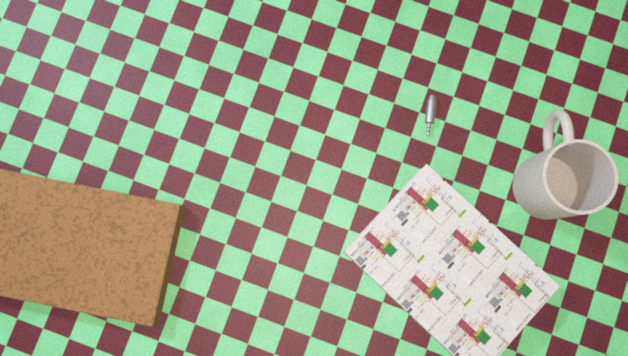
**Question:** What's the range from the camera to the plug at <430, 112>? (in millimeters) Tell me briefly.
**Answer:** Around 635mm.

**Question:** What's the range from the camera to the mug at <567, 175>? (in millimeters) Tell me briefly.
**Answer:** Around 633mm.

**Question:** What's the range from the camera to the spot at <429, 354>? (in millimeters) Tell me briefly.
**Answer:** Around 614mm.

